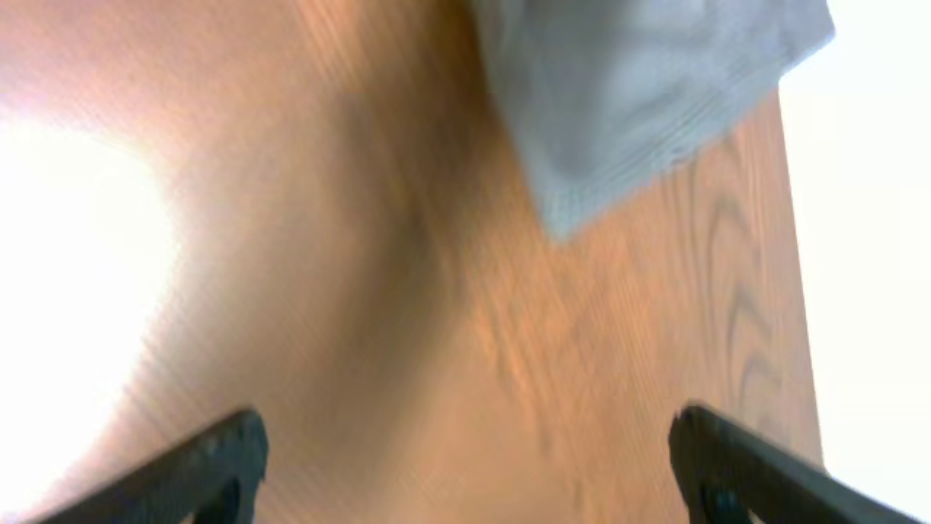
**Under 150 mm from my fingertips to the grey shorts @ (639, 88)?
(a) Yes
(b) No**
b

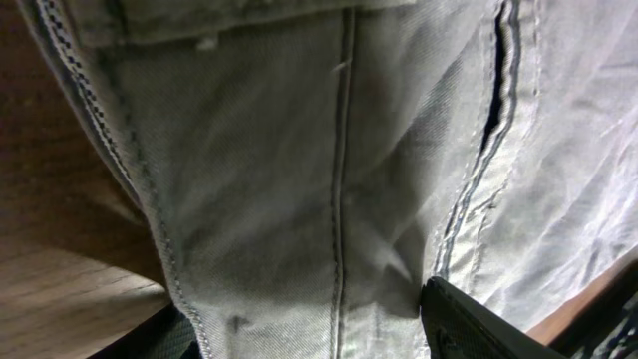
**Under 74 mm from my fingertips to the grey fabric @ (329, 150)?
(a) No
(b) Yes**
b

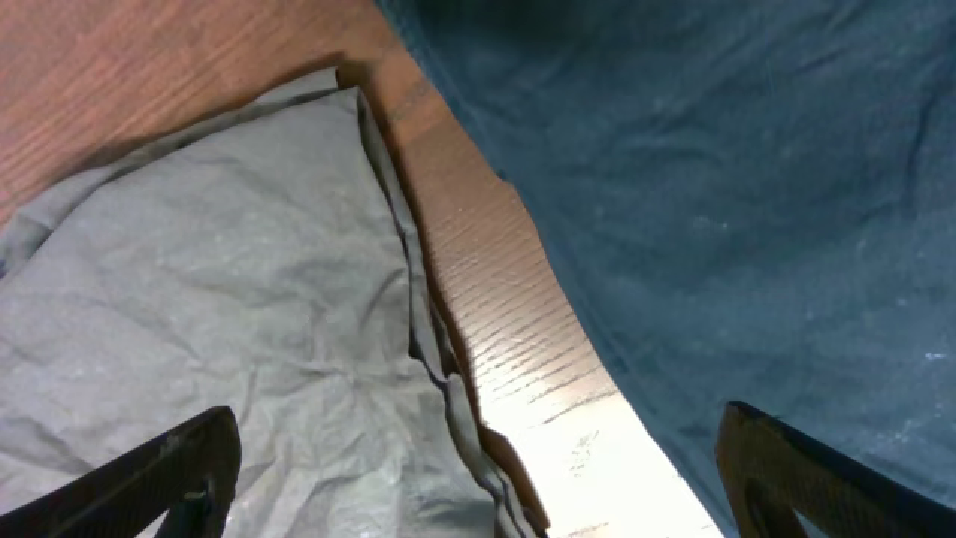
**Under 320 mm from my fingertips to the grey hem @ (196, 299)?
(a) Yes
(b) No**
a

